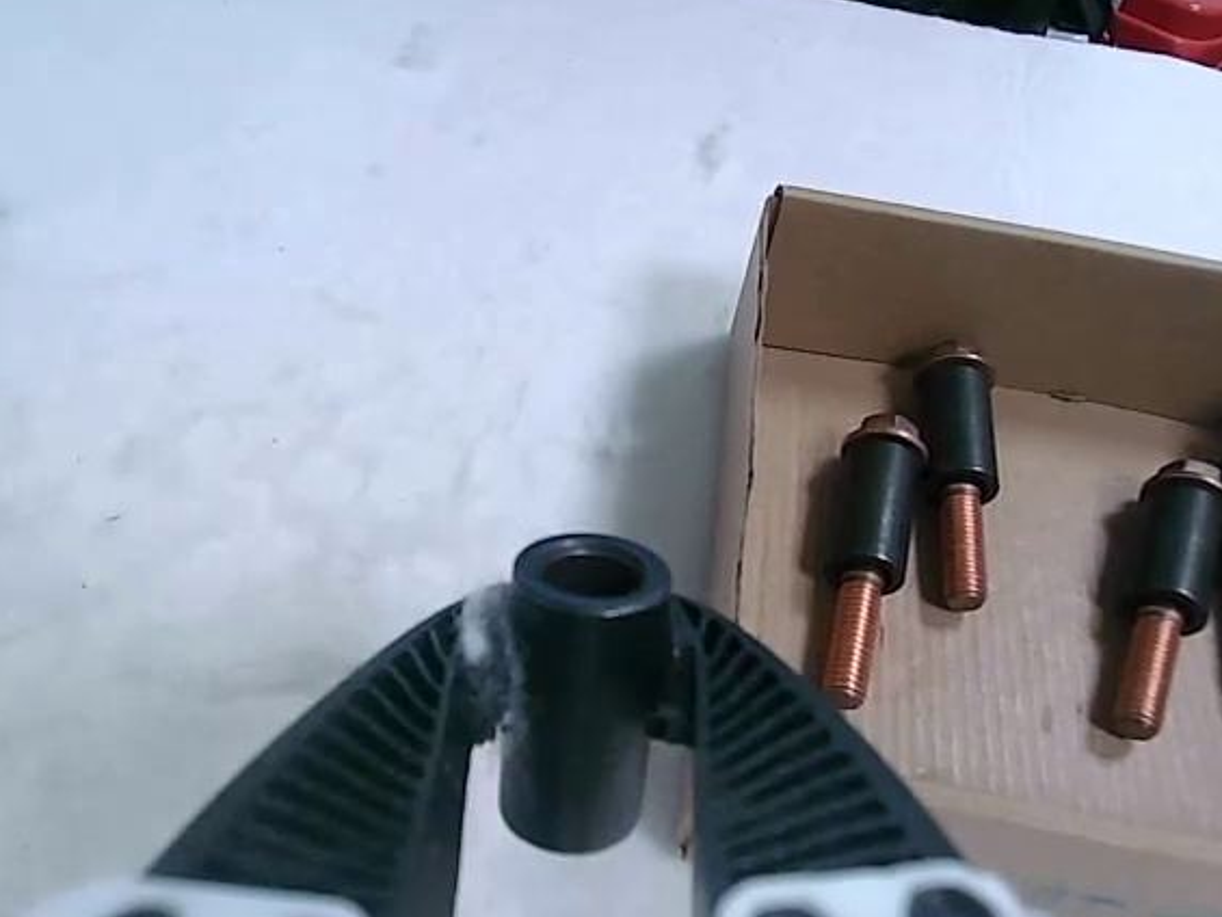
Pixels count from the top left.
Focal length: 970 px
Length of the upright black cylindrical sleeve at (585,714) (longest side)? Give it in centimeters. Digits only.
4.1
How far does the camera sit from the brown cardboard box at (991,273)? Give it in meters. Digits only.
0.239
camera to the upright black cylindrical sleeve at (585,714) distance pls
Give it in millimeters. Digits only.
119
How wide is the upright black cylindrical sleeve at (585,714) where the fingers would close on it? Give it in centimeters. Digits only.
2.0
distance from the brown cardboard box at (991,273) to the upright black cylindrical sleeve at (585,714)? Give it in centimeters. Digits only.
17.2
